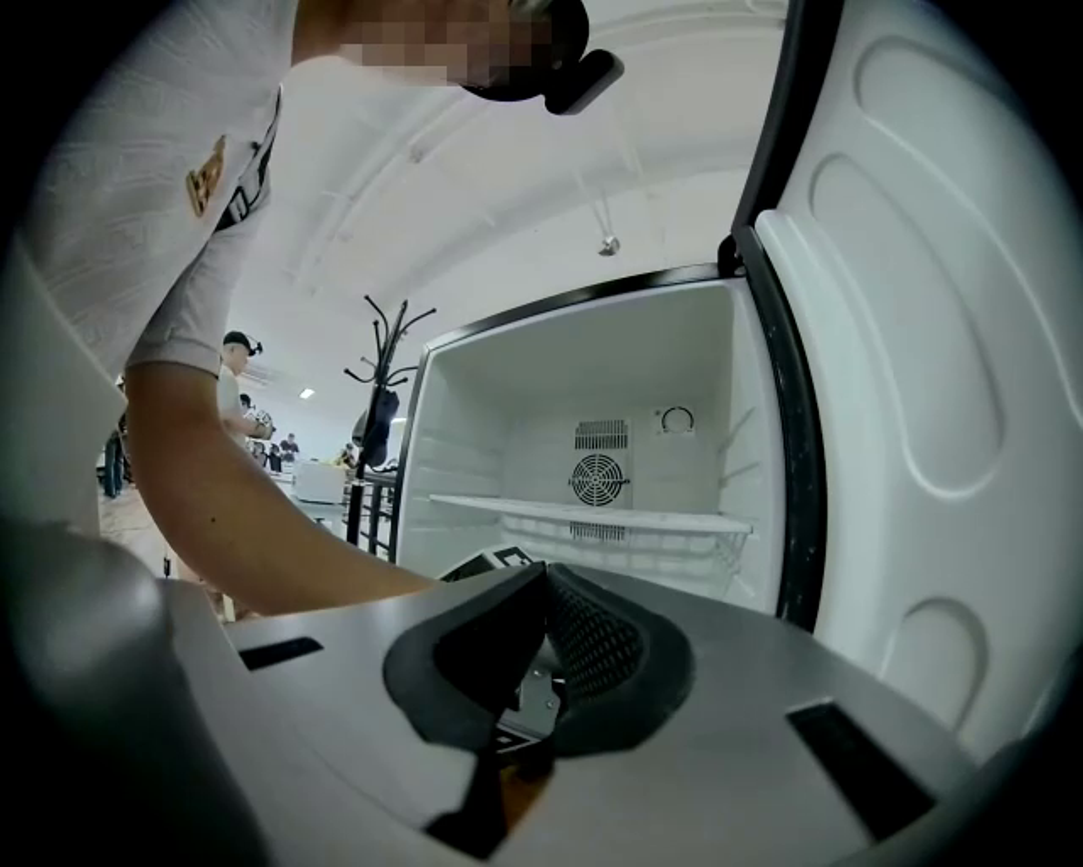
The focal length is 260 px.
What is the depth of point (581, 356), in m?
0.36
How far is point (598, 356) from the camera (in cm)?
34.9
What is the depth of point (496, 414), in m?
0.48
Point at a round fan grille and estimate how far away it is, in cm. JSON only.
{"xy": [599, 480], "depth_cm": 40.6}
